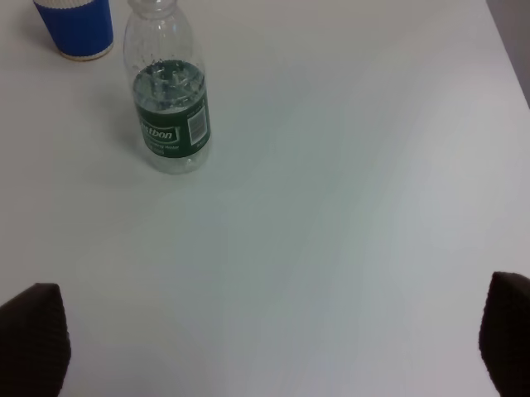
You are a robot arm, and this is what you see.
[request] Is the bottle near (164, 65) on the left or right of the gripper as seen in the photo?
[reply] left
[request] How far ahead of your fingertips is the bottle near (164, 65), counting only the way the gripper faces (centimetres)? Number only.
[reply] 27.2
